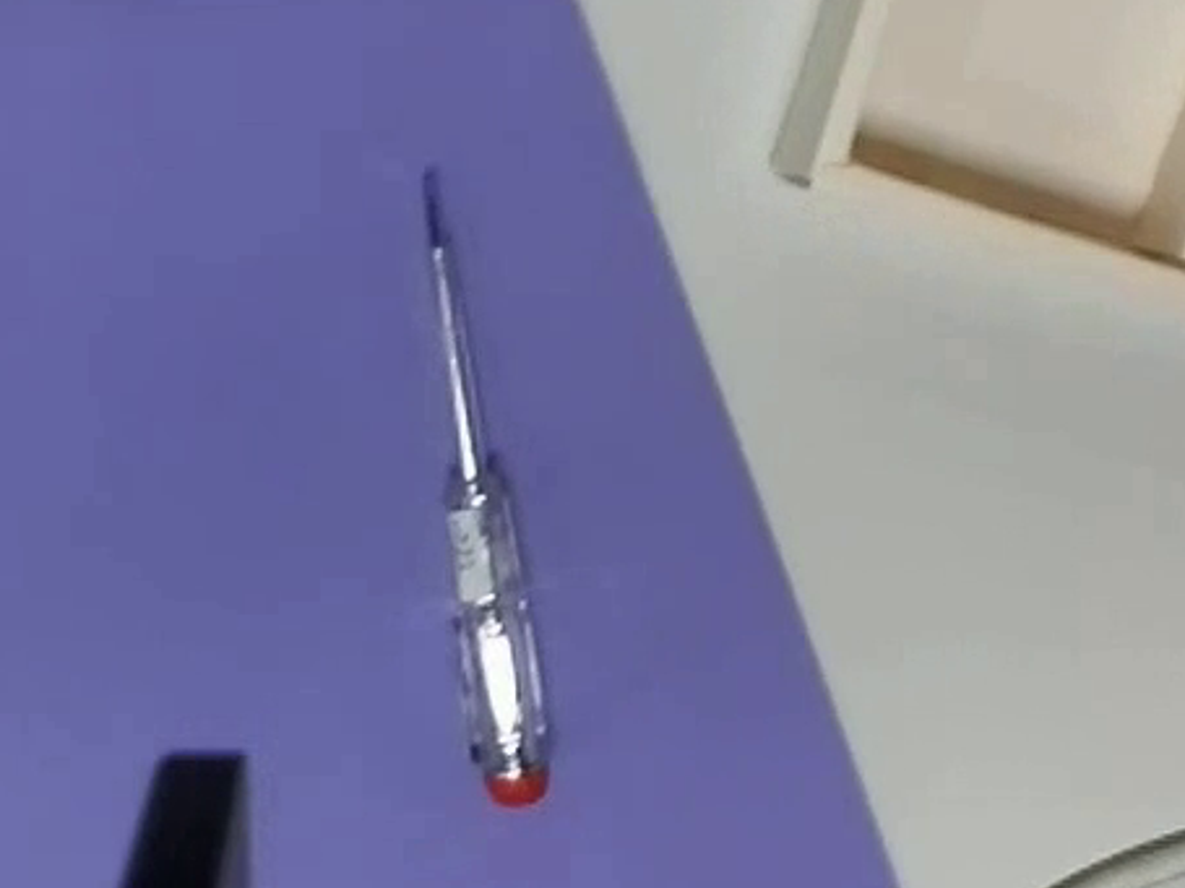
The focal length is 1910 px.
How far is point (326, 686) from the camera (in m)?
0.436
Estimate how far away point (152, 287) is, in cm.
40.3
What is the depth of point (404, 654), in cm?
43.6
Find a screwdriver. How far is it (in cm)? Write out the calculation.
Position in the image: (490, 592)
Edges: (436, 169), (517, 805)
Span in the image = sqrt((517 - 436)^2 + (805 - 169)^2) = 641 px
True span: about 14.3 cm
Depth = focal length * true span / span in the image = 1910 * 14.3 / 641 = 42.6 cm
